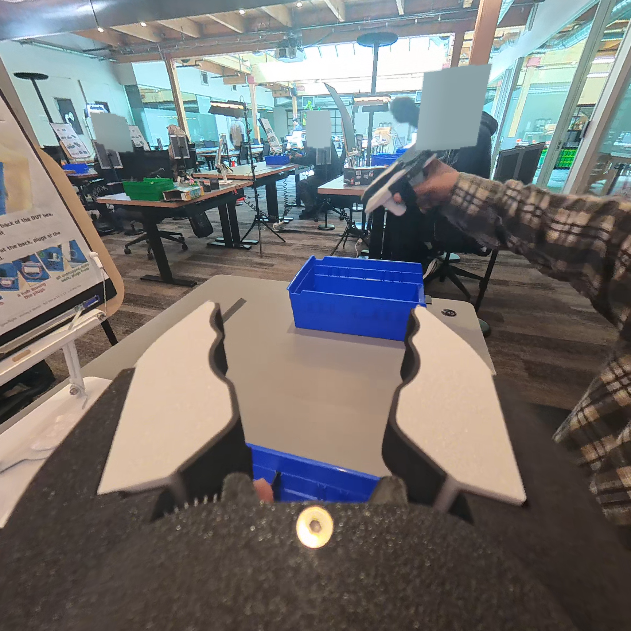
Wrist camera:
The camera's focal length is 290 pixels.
Comparing the surface at column 194, row 195 and the surface at column 243, row 415, the more distant object is the surface at column 194, row 195.
Comparing the surface at column 255, row 175 and the surface at column 71, row 343, the more distant object is the surface at column 255, row 175.
Comparing the surface at column 28, row 254 and the surface at column 628, row 541, the more distant object is the surface at column 28, row 254.
